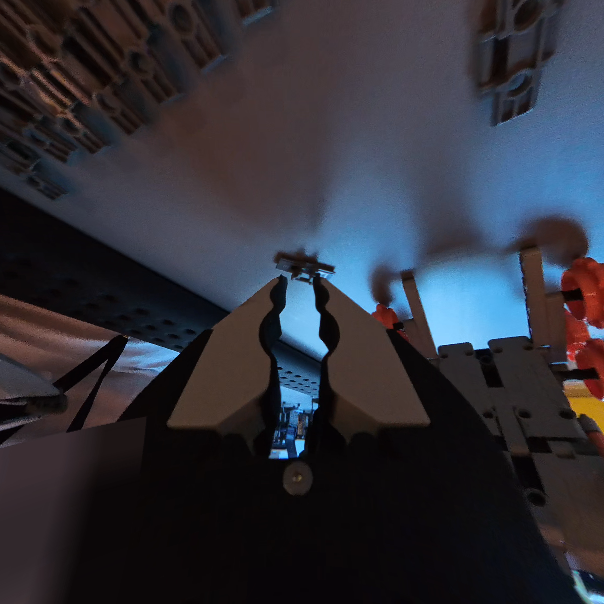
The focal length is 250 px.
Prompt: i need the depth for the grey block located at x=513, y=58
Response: 69 millimeters

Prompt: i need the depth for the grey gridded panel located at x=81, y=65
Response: 76 millimeters

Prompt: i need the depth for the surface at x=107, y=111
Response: 85 millimeters

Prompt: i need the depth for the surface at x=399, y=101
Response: 85 millimeters

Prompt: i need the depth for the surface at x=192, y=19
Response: 66 millimeters

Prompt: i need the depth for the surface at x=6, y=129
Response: 91 millimeters

